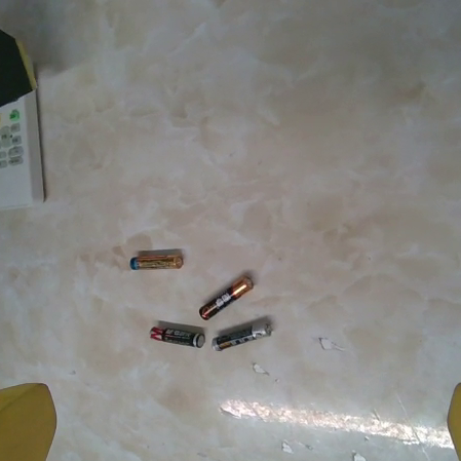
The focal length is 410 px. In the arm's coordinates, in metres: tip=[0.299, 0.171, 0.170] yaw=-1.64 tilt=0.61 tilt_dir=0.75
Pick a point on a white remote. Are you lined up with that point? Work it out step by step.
White remote: pixel (13, 125)
Spot straight below the gripper: (374, 300)
Offset right in the picture: about -0.298 m
Offset up in the picture: about 0.131 m
Picture right, in the arm's axes = (cos(yaw), sin(yaw)) = (cos(-1.64), sin(-1.64)) = (-0.069, -0.998)
Picture up, in the arm's axes = (-sin(yaw), cos(yaw)) = (0.998, -0.069)
Move = offset right * picture right + offset up * picture up = -0.298 * (-0.069, -0.998) + 0.131 * (0.998, -0.069) = (0.151, 0.288) m
New position = tip + move = (0.299, 0.171) + (0.151, 0.288) = (0.450, 0.459) m
Distance to move = sqrt(0.151^2 + 0.288^2) = 0.325 m
Lined up (within 0.02 m)? 0.325 >= 0.02, so no
